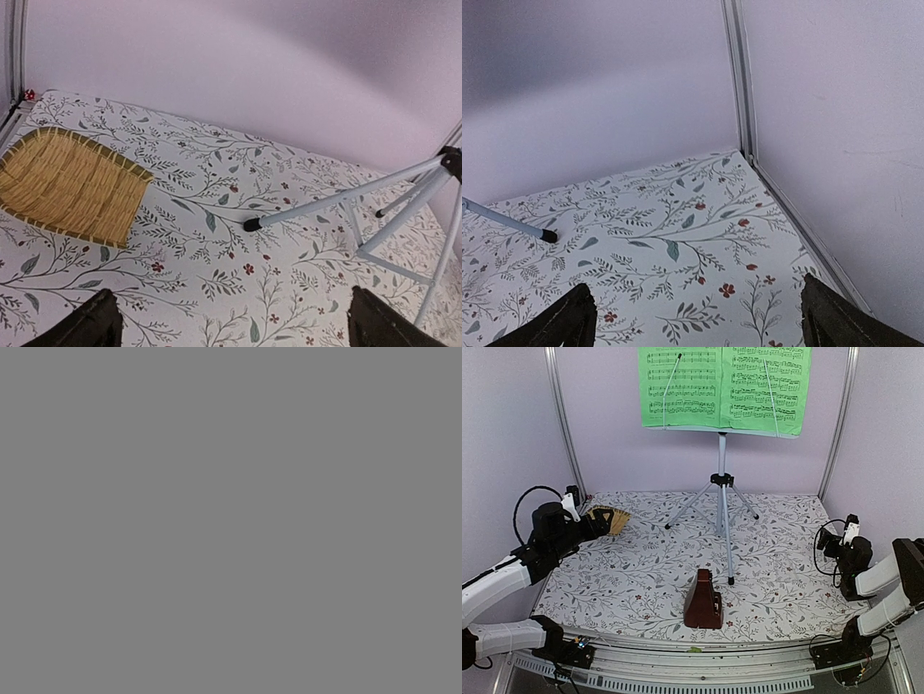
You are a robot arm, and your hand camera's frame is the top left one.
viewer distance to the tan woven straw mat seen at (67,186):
346 mm
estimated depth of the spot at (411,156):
776 mm
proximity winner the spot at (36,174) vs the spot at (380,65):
the spot at (36,174)
